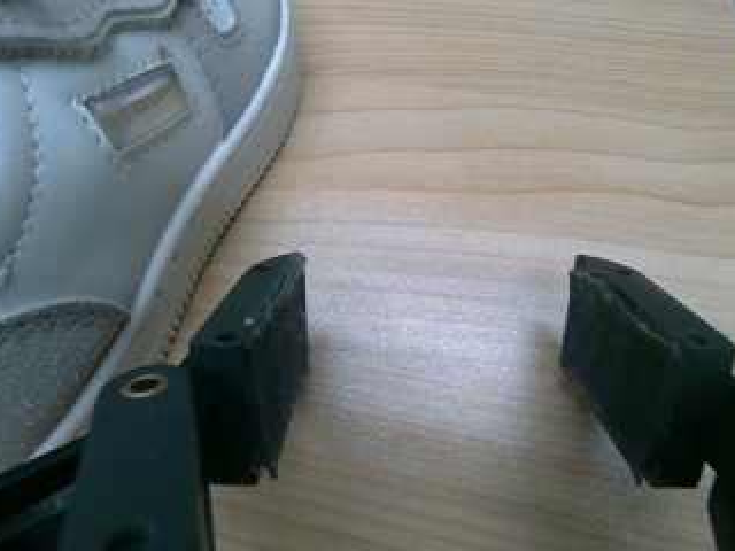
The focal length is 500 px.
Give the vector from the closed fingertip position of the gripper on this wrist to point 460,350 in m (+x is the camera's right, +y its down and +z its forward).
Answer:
(0.005, 0.010, -0.003)

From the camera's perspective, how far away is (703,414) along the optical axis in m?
0.06

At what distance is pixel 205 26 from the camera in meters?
0.11

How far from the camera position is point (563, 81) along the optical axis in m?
0.15

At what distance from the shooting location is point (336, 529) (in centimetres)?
9.3

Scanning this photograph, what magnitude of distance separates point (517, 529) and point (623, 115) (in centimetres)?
11.5

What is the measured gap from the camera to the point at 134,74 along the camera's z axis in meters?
0.10

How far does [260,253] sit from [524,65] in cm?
10.0

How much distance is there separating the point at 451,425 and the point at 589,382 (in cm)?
3.0

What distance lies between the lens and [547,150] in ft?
0.44

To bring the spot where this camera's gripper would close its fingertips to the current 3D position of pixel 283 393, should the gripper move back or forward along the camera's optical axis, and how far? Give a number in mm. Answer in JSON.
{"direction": "back", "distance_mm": 33}

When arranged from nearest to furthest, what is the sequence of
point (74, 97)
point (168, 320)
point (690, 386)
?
point (690, 386) → point (74, 97) → point (168, 320)

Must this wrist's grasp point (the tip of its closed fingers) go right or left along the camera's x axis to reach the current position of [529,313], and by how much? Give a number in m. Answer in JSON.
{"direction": "right", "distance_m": 0.022}

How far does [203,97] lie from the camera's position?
4.39 inches

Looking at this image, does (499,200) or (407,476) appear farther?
(499,200)

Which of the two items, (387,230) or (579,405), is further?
(387,230)

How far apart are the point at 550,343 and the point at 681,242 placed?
0.04 metres

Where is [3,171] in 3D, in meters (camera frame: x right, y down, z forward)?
(-0.054, -0.016, 0.077)

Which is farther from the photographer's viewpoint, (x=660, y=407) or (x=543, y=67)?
(x=543, y=67)

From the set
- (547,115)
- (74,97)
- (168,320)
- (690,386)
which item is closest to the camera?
(690,386)

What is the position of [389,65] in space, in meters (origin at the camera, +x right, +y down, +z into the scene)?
(0.007, -0.065, 0.153)

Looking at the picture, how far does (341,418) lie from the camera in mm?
103

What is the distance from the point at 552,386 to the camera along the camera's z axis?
104 millimetres

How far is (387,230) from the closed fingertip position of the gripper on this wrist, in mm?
24

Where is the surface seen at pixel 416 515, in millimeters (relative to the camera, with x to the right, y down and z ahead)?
(9, 45, 94)

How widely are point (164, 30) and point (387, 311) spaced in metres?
0.07
